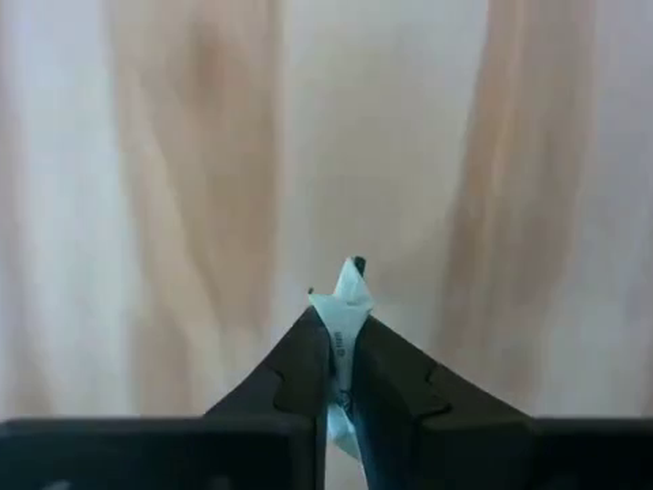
In the actual world, the sachet located at [343, 302] is how far from pixel [346, 351]? Answer: around 11 mm
quick check: the sachet located at [343, 302] or pixel [588, 353] closer to cam? Answer: the sachet located at [343, 302]
What's the depth of pixel [346, 351] in this frame? Answer: around 91 mm
Checking: how far is pixel [589, 106] from my camera right now? Answer: around 103 mm
What is the true 3D distance from pixel [487, 87] to pixel [631, 236]? Answer: around 52 mm
